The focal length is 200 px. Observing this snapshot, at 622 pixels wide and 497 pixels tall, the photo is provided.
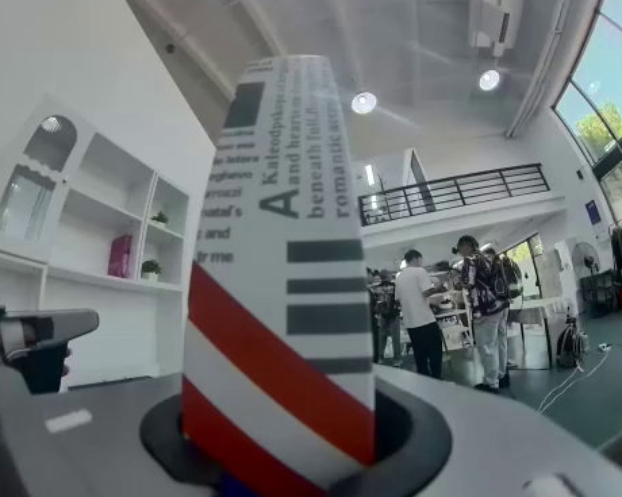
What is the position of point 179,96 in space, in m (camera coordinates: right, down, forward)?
(-1.233, -1.488, 1.492)

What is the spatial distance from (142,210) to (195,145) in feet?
3.776

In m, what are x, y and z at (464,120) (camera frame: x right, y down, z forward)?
(4.040, -3.369, 4.234)

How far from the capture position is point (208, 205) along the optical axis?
65 millimetres

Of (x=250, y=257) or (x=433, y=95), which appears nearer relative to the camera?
(x=250, y=257)

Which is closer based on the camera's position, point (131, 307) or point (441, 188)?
point (131, 307)

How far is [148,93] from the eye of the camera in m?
1.146

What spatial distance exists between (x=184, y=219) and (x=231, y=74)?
470.5 centimetres

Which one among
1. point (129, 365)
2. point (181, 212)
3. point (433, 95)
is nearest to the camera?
point (129, 365)

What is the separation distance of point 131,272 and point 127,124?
3.576 feet

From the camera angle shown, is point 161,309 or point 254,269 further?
point 161,309

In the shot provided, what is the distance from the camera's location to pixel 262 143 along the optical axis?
0.245 ft

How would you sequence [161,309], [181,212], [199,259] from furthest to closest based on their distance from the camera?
[181,212]
[161,309]
[199,259]

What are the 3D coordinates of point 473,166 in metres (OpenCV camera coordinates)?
(3.986, -2.026, 4.147)

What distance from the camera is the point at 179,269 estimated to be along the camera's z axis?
1049mm

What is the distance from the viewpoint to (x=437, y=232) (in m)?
3.819

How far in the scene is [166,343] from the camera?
3.147 ft

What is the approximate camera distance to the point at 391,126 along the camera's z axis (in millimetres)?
4694

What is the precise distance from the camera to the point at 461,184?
3849mm

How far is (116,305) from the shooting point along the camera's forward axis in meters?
0.800

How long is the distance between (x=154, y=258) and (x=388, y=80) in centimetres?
548.1

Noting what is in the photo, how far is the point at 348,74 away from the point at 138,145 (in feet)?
15.037

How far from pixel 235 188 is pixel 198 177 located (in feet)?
6.509
